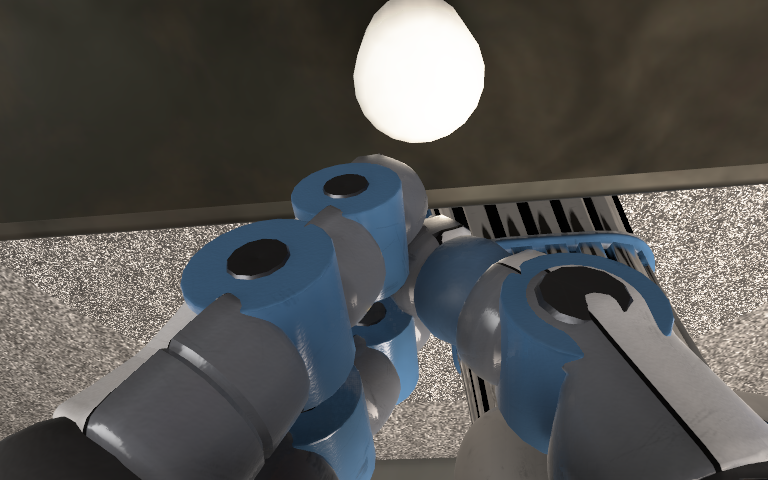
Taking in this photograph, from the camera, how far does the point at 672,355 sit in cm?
6.3

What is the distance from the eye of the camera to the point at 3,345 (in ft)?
5.147

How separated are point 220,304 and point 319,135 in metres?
0.163

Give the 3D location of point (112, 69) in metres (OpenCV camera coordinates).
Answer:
(-0.118, -0.074, 0.199)

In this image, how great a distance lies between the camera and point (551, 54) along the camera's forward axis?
0.623 feet

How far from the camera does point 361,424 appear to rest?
0.284ft

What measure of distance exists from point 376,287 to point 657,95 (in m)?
0.182

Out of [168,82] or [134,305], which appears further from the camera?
[134,305]

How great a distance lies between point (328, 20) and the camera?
18.5 centimetres

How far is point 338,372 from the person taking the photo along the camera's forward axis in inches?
2.93

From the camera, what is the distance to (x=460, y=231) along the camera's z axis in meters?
0.102

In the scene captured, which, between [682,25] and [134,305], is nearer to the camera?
[682,25]

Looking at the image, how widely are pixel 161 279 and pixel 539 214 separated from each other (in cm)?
114.2

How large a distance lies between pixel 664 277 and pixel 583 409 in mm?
1481

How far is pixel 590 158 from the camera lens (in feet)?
0.705

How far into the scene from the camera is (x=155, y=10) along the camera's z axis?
0.185 m

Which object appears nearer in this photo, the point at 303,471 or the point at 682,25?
the point at 303,471

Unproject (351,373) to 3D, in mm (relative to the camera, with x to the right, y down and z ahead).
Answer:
(-6, 26, 90)

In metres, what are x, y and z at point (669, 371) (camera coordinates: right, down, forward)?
(0.038, 0.017, 0.060)

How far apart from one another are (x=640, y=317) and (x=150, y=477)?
6.8cm

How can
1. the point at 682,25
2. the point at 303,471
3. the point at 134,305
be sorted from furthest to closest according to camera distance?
the point at 134,305 → the point at 682,25 → the point at 303,471

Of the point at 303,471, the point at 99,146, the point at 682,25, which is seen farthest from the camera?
the point at 99,146

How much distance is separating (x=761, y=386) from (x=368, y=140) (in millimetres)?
1957
